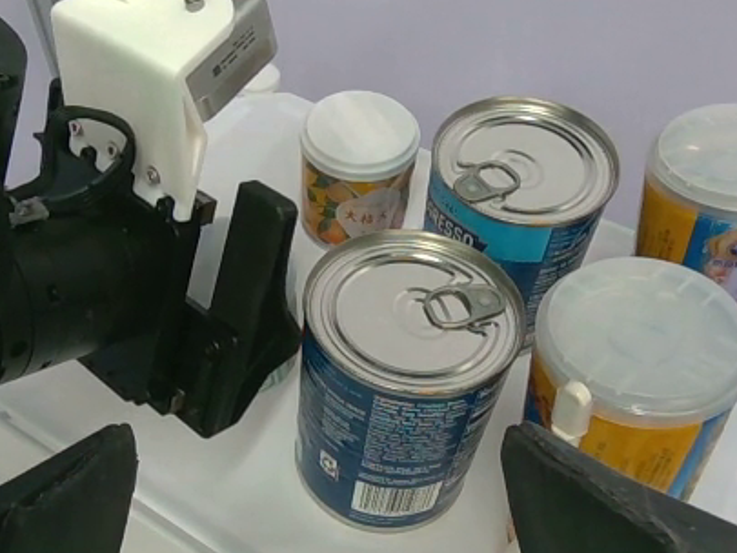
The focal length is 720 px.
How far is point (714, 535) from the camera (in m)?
0.084
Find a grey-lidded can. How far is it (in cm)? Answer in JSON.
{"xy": [412, 344], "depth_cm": 26.6}
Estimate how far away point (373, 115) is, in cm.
39.7
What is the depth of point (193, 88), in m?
0.210
